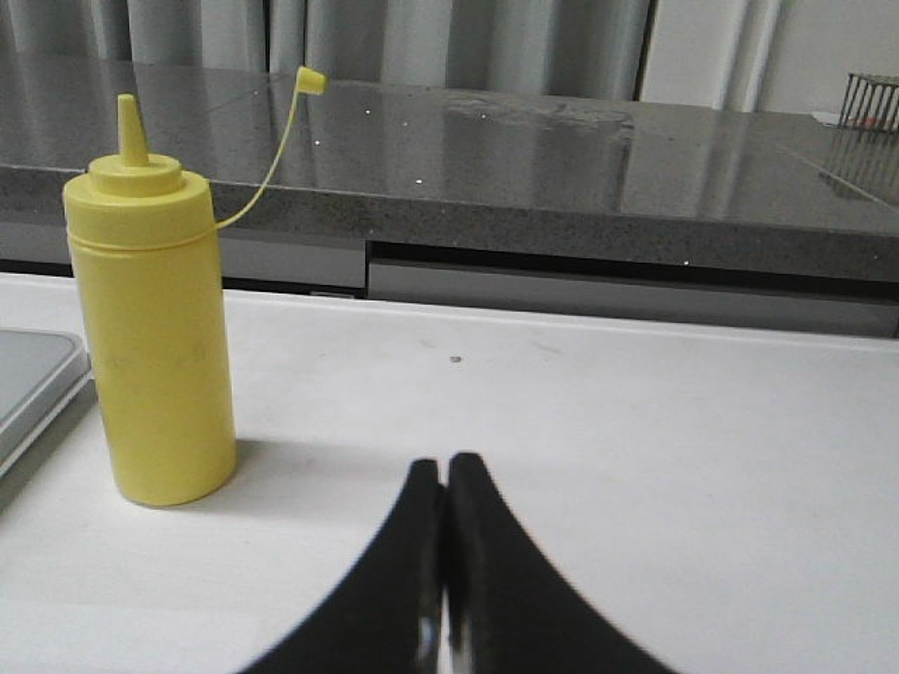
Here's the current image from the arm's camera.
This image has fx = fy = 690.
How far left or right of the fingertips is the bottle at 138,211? 13.2 cm to the left to line up with the bottle at 138,211.
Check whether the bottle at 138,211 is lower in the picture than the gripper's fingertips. No.
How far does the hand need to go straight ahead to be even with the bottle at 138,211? Looks like 18.9 cm.
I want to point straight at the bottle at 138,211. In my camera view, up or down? Head up to aim at the bottle at 138,211.
